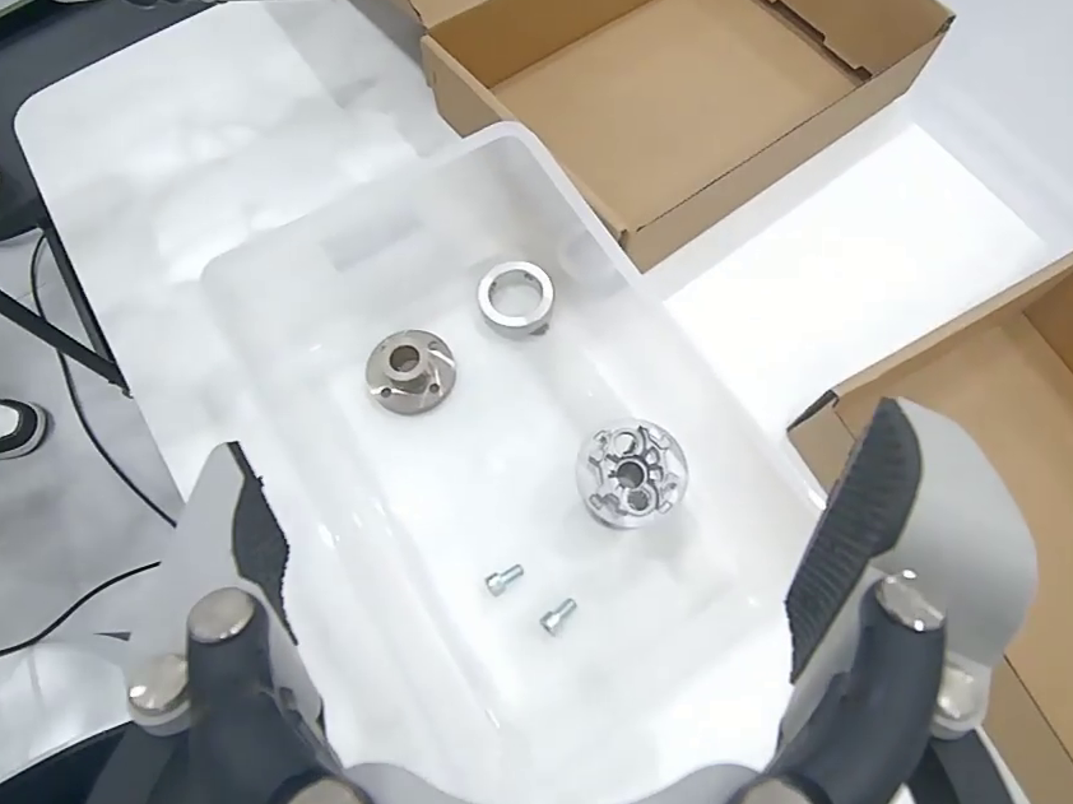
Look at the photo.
| gripper opening for the slotted disc | 6.1 cm |
| depth to the slotted disc | 32.6 cm |
| distance camera to the flanged hub | 36.8 cm |
| direct distance the slotted disc at x=630, y=474–the flanged hub at x=409, y=372 | 14.5 cm |
| width of the flanged hub | 5.5 cm |
